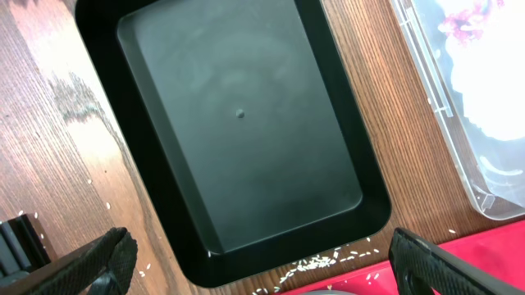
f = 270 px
The gripper's remaining advance to be level with the black tray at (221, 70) is 18.8 centimetres.
To center the black tray on the tool axis, the gripper moves 3.9 centimetres left and 2.7 centimetres up.
